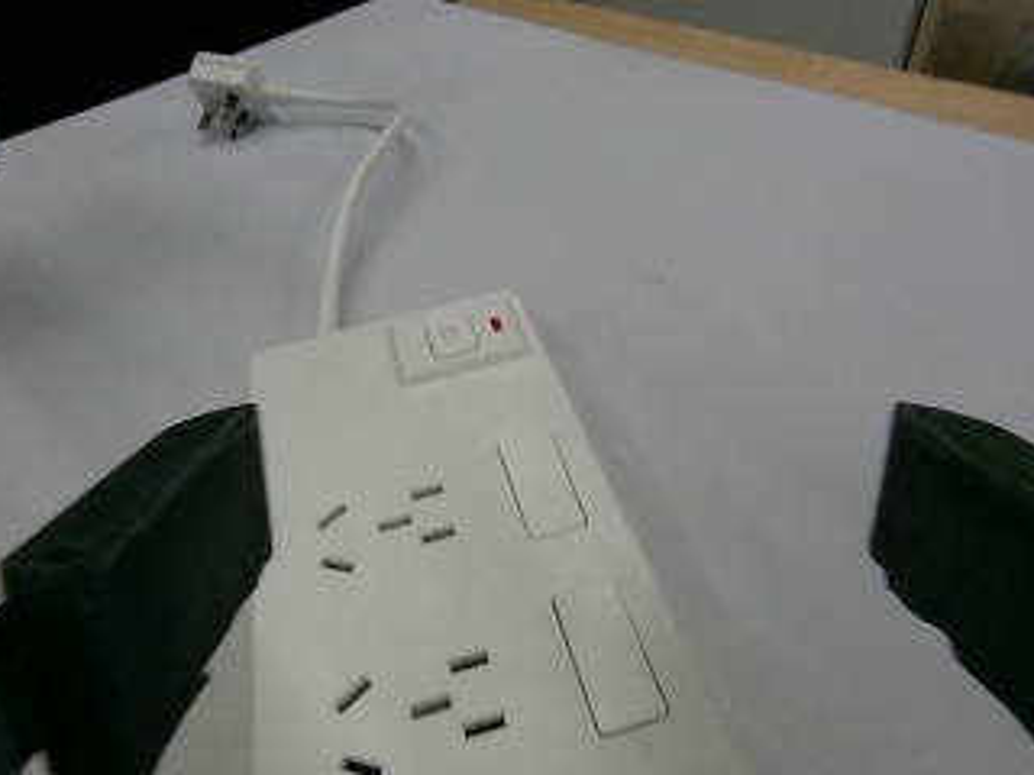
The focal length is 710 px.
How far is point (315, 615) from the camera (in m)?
0.147
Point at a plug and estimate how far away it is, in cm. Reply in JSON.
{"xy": [221, 75], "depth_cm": 36.3}
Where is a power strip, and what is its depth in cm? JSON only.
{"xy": [470, 650], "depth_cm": 13.8}
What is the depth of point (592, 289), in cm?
25.5
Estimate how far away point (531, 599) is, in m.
0.145
